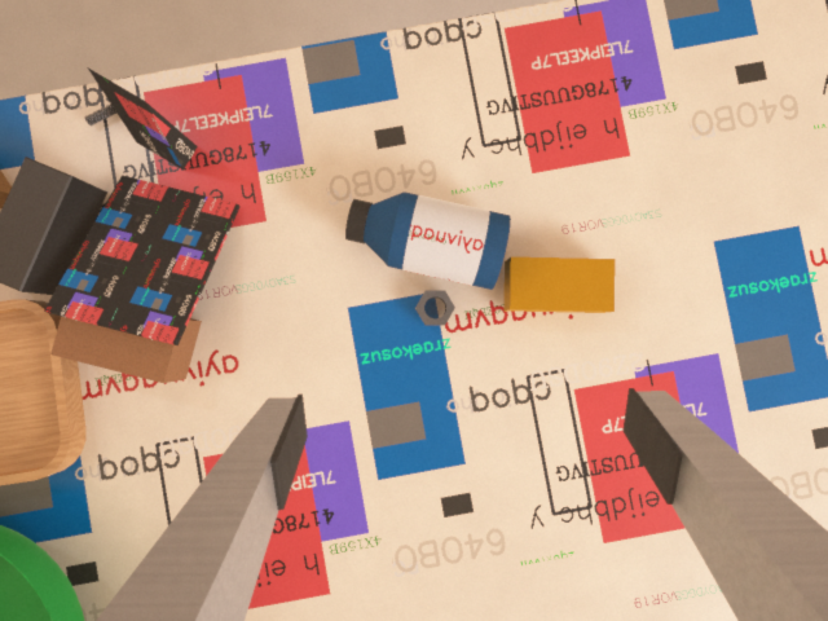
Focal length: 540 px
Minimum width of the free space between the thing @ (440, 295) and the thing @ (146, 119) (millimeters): 209 mm
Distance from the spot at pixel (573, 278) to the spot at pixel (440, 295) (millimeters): 97 mm
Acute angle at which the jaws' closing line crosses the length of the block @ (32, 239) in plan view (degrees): 66 deg
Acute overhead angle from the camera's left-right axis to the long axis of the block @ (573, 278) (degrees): 1 deg
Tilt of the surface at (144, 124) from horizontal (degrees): 75 deg
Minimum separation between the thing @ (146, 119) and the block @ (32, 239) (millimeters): 44 mm
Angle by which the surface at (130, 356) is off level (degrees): 0 deg
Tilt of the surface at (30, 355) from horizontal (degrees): 0 deg
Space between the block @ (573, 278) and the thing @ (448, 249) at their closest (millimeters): 8 mm
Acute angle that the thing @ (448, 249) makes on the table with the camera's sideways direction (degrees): 13 deg
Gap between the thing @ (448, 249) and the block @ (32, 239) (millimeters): 192 mm
